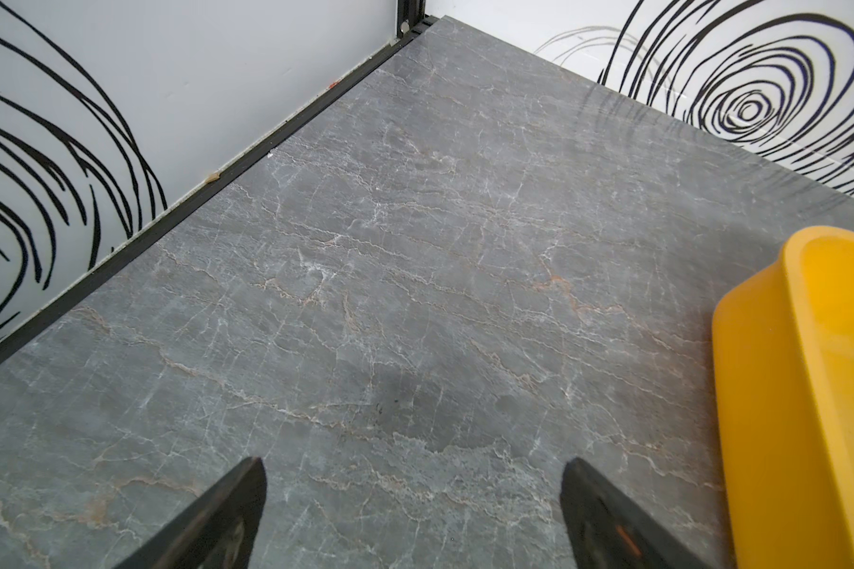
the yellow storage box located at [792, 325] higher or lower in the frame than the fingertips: higher
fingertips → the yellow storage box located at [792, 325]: 8.7 in
